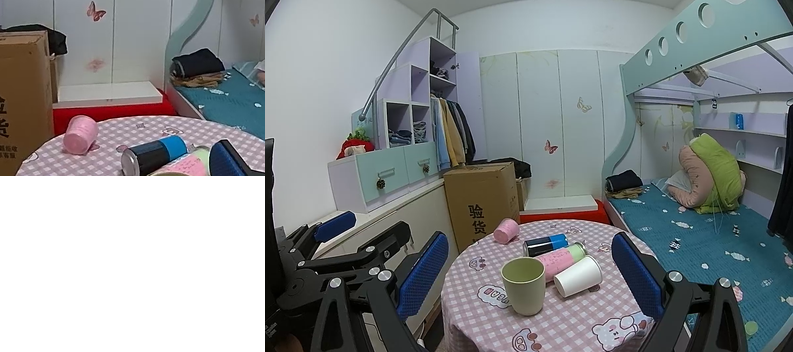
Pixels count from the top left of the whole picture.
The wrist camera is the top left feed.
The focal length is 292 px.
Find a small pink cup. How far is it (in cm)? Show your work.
Pixel: (80, 134)
Endpoints: (72, 154), (88, 116)
Size in the image = √((88 − 72)² + (154 − 116)²) = 41 px
Real size ≈ 8.8 cm
Distance = focal length × real size ÷ size in the image = 292 × 8.8 ÷ 41 = 62.7 cm
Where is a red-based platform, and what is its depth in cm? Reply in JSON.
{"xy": [110, 104], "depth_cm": 167.5}
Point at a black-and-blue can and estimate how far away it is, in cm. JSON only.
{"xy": [153, 157], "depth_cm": 47.4}
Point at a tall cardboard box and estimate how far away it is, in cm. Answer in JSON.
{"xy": [0, 107], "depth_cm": 121.1}
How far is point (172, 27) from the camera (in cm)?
193.4
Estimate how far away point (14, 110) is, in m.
1.22
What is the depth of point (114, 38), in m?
1.91
